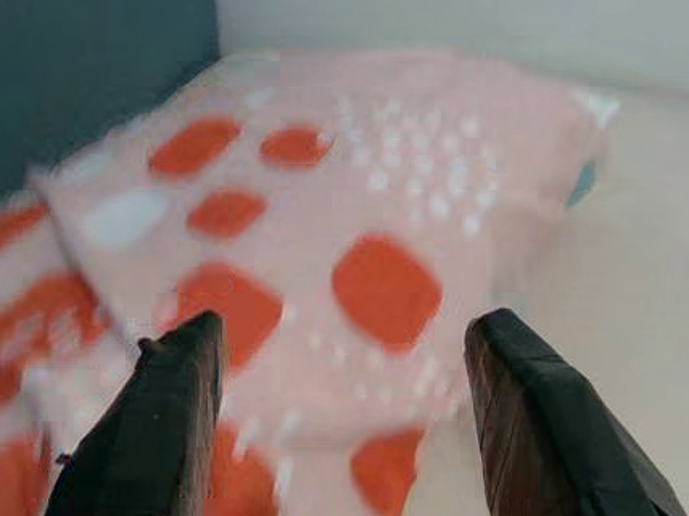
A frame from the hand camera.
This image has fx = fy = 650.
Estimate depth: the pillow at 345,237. about 34.1 cm
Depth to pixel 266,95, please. about 44.9 cm
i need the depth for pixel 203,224 about 33.5 cm
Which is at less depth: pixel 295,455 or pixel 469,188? pixel 295,455
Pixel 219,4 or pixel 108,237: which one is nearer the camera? pixel 108,237
